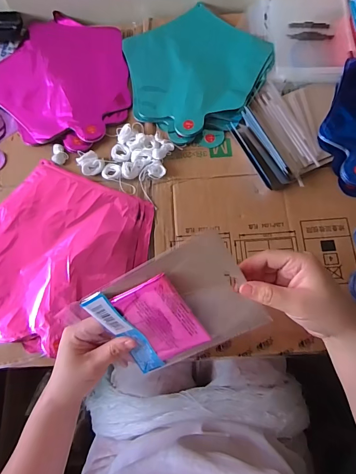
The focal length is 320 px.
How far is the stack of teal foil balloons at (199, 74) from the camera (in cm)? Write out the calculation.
Edges: (122, 41), (240, 115)
Physical span ~ 22.5 cm
Span in pixels = sqrt((240 - 122)**2 + (115 - 41)**2) = 139 px
Depth = focal length * physical span / span in pixels = 320 * 22.5 / 139 = 51.8 cm
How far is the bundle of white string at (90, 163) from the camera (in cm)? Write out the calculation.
Edges: (86, 152), (98, 175)
Physical span ~ 3.7 cm
Span in pixels = sqrt((98 - 86)**2 + (175 - 152)**2) = 26 px
Depth = focal length * physical span / span in pixels = 320 * 3.7 / 26 = 45.5 cm
